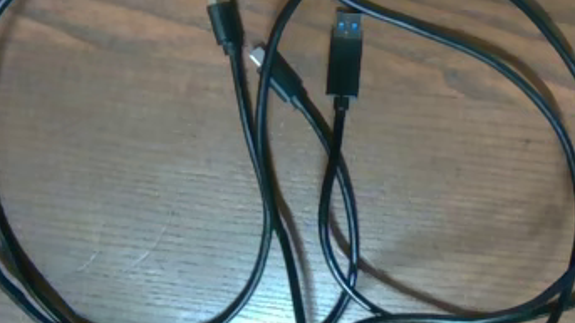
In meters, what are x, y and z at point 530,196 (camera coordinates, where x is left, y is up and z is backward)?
(-0.125, -0.018, -0.266)

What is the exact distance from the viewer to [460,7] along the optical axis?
0.847ft

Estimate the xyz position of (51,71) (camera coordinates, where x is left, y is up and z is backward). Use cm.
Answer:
(10.6, 4.0, -26.7)

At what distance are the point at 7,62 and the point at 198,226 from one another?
0.368 ft

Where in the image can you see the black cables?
(344, 56)

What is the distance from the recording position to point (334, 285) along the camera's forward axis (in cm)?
27.4

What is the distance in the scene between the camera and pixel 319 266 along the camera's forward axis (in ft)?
0.897

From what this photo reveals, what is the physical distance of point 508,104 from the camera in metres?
0.262

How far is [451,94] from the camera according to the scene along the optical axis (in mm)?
262

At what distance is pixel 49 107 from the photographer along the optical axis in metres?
0.269

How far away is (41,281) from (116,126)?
0.086m

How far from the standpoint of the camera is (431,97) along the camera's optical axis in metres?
0.263

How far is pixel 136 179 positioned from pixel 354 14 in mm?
130

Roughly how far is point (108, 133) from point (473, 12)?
7.18 inches

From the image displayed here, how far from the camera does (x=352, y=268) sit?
10.66 inches
